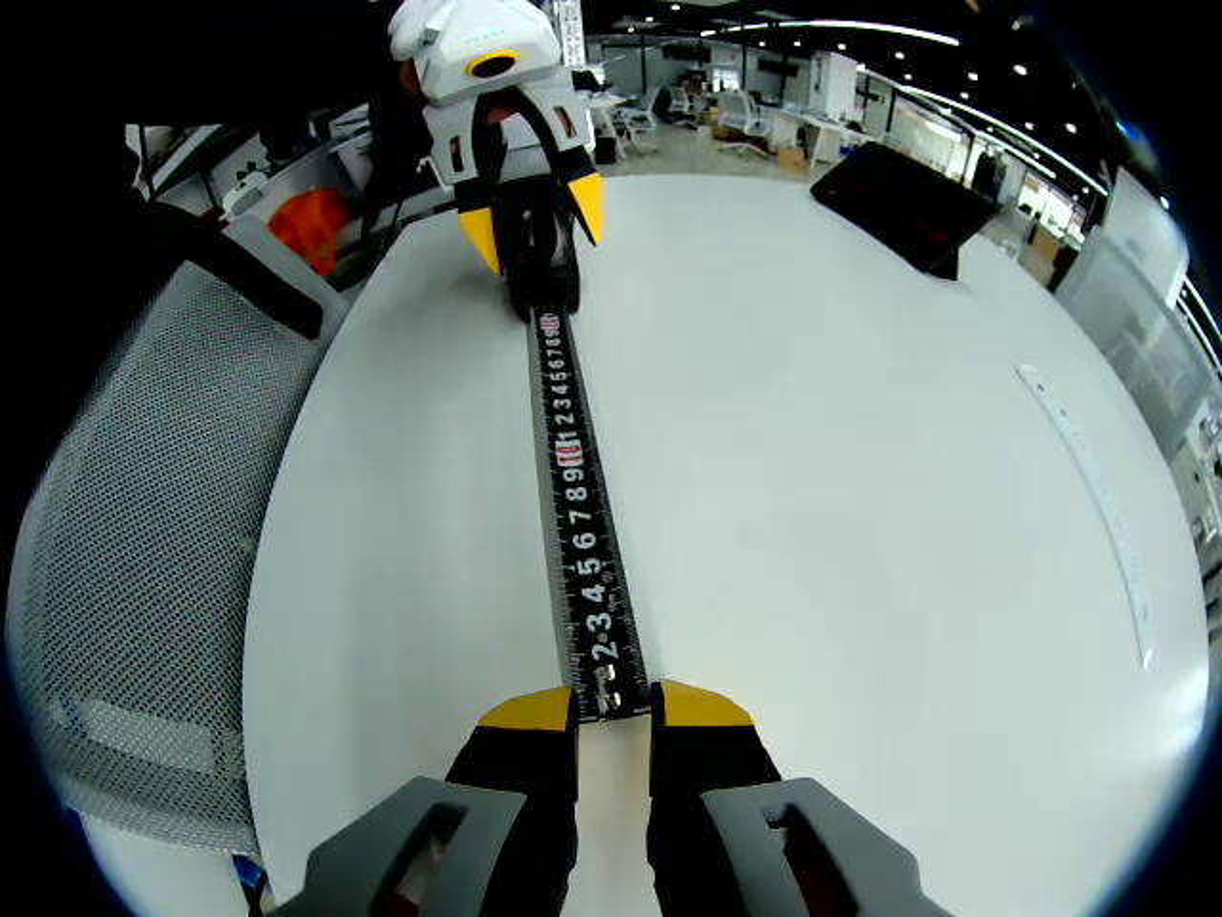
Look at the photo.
The real width of the tape measure seen at (608, 679) is roughly 2.5 cm.
